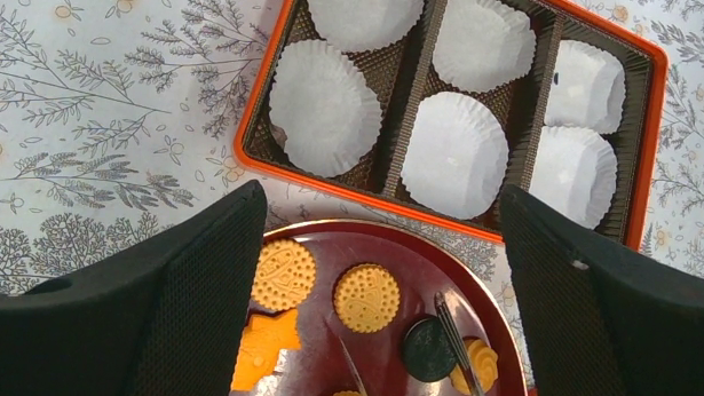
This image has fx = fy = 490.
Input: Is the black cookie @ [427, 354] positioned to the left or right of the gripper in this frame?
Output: That's right.
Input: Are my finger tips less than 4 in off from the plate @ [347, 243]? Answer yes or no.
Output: No.
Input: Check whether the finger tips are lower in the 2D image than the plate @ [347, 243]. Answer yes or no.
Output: No.
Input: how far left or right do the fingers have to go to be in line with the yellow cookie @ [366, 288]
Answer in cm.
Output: Probably 1.6 cm to the left.
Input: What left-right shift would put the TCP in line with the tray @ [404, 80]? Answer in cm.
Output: That's 1.2 cm to the right.
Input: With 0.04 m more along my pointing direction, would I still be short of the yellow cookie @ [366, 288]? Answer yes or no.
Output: Yes.
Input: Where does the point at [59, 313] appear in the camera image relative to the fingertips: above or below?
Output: In the camera image, the point at [59, 313] is below the fingertips.
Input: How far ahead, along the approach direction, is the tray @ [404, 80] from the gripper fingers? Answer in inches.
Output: 7.3 in in the pointing direction.
